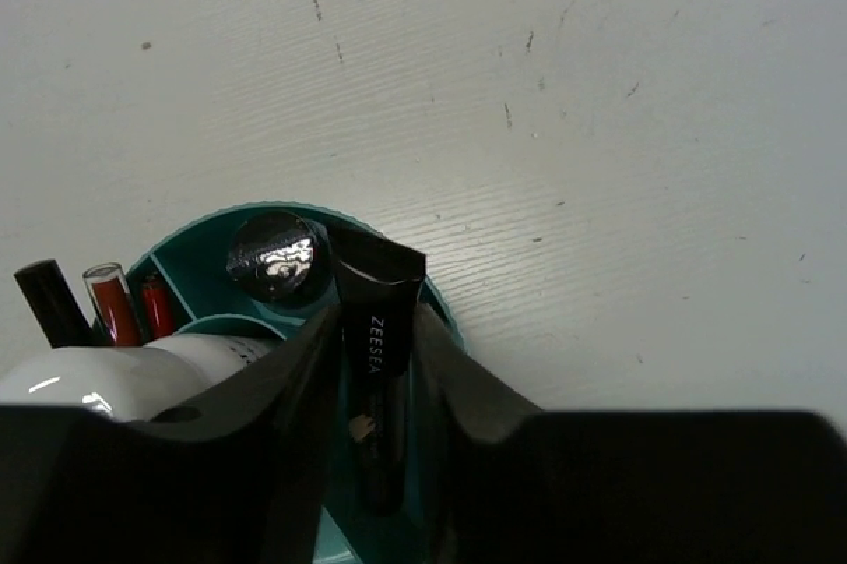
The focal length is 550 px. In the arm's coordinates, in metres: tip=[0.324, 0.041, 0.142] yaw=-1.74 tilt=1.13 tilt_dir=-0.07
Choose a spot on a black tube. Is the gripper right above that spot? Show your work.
Black tube: pixel (376, 374)
Spot straight below the gripper: (377, 317)
Gap right in the picture: about 0.003 m
Gap up in the picture: about -0.016 m
Picture right, in the arm's axes = (cos(yaw), sin(yaw)) = (cos(-1.74), sin(-1.74)) = (-0.168, -0.986)
Picture up, in the arm's axes = (-sin(yaw), cos(yaw)) = (0.986, -0.168)
Move = gap right * picture right + gap up * picture up = 0.003 * (-0.168, -0.986) + (-0.016) * (0.986, -0.168) = (-0.016, 0.000) m
Goal = tip + move = (0.324, 0.041) + (-0.016, 0.000) = (0.308, 0.041) m
Length of the move = sqrt((-0.016)^2 + 0.000^2) = 0.016 m
Lined up (within 0.02 m)? 0.016 < 0.02, so yes
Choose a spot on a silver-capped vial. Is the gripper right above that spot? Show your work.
Silver-capped vial: pixel (277, 256)
Spot straight below the gripper: (377, 317)
Gap right in the picture: about -0.033 m
Gap up in the picture: about 0.020 m
Picture right, in the arm's axes = (cos(yaw), sin(yaw)) = (cos(-1.74), sin(-1.74)) = (-0.168, -0.986)
Picture up, in the arm's axes = (-sin(yaw), cos(yaw)) = (0.986, -0.168)
Move = gap right * picture right + gap up * picture up = -0.033 * (-0.168, -0.986) + 0.020 * (0.986, -0.168) = (0.025, 0.029) m
Goal = tip + move = (0.324, 0.041) + (0.025, 0.029) = (0.349, 0.070) m
Length of the move = sqrt(0.025^2 + 0.029^2) = 0.038 m
Lined up (within 0.02 m)? 0.038 >= 0.02, so no
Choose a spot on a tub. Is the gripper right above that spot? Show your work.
Tub: pixel (193, 232)
Spot straight below the gripper: (377, 317)
Gap right in the picture: about -0.080 m
Gap up in the picture: about 0.037 m
Picture right, in the arm's axes = (cos(yaw), sin(yaw)) = (cos(-1.74), sin(-1.74)) = (-0.168, -0.986)
Picture up, in the arm's axes = (-sin(yaw), cos(yaw)) = (0.986, -0.168)
Move = gap right * picture right + gap up * picture up = -0.080 * (-0.168, -0.986) + 0.037 * (0.986, -0.168) = (0.050, 0.073) m
Goal = tip + move = (0.324, 0.041) + (0.050, 0.073) = (0.374, 0.114) m
Length of the move = sqrt(0.050^2 + 0.073^2) = 0.088 m
Lined up (within 0.02 m)? 0.088 >= 0.02, so no
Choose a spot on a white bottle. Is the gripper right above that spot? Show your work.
White bottle: pixel (106, 381)
Spot straight below the gripper: (377, 317)
Gap right in the picture: about -0.036 m
Gap up in the picture: about -0.018 m
Picture right, in the arm's axes = (cos(yaw), sin(yaw)) = (cos(-1.74), sin(-1.74)) = (-0.168, -0.986)
Picture up, in the arm's axes = (-sin(yaw), cos(yaw)) = (0.986, -0.168)
Move = gap right * picture right + gap up * picture up = -0.036 * (-0.168, -0.986) + (-0.018) * (0.986, -0.168) = (-0.012, 0.039) m
Goal = tip + move = (0.324, 0.041) + (-0.012, 0.039) = (0.312, 0.080) m
Length of the move = sqrt((-0.012)^2 + 0.039^2) = 0.041 m
Lined up (within 0.02 m)? 0.041 >= 0.02, so no
